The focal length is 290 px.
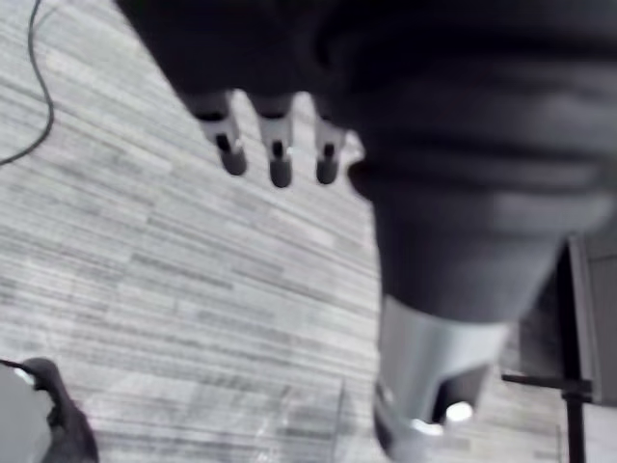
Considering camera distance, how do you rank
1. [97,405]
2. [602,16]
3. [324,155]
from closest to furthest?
1. [602,16]
2. [324,155]
3. [97,405]

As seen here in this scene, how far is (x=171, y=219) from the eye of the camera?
54.8 cm

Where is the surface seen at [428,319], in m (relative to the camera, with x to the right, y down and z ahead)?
(0.024, 0.018, 0.063)

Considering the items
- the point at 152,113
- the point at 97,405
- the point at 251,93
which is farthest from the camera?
the point at 152,113

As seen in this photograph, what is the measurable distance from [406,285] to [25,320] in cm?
57.4

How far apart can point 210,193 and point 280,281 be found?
0.759ft

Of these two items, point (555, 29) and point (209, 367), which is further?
point (209, 367)

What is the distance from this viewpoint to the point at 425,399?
72 millimetres

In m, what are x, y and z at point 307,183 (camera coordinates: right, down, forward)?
(-0.025, -0.137, 0.725)

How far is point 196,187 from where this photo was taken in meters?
0.584

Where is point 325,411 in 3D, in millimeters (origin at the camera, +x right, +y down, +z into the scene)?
(17, 359, 608)

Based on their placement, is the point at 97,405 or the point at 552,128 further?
the point at 97,405

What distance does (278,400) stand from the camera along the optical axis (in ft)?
1.853

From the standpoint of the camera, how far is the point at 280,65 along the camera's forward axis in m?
0.070

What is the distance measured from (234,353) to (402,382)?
534mm

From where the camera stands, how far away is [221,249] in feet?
1.906

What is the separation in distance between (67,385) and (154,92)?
53.2cm

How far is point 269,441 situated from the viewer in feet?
1.770

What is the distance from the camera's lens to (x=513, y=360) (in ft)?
3.155

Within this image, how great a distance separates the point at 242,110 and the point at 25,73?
0.373 m

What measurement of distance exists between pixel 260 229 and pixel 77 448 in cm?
44.4

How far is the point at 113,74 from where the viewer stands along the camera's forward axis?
553 mm

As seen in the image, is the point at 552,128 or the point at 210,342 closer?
the point at 552,128
